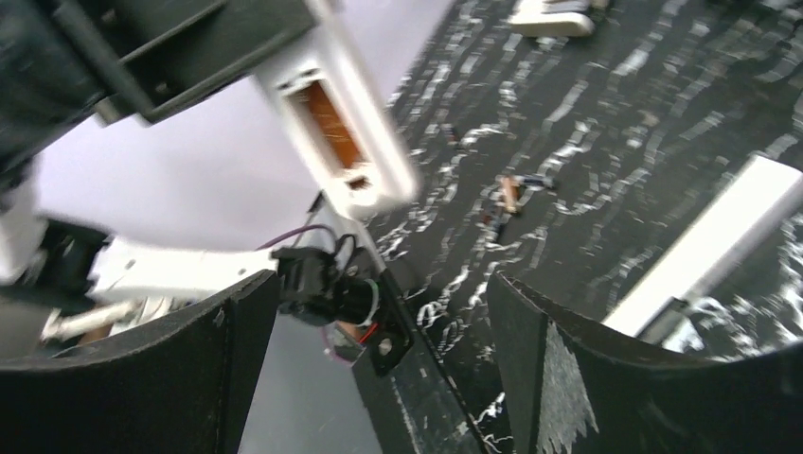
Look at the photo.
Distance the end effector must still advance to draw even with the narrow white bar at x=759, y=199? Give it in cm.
8.9

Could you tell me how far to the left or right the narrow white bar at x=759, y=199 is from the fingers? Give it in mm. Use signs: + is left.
-227

